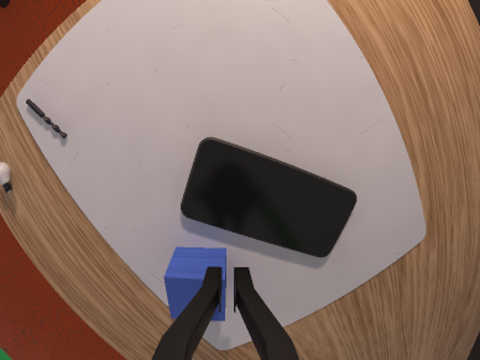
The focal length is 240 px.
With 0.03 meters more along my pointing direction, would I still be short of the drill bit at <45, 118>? yes
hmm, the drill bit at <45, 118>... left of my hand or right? Should be left.
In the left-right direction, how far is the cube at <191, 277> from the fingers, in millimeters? Should be 28 millimeters to the left.
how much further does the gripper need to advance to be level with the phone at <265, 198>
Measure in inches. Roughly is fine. Still 2 inches.
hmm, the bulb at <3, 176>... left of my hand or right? Left, judging by the image.
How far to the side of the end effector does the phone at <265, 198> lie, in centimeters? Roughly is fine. Should be 3 centimeters to the right.
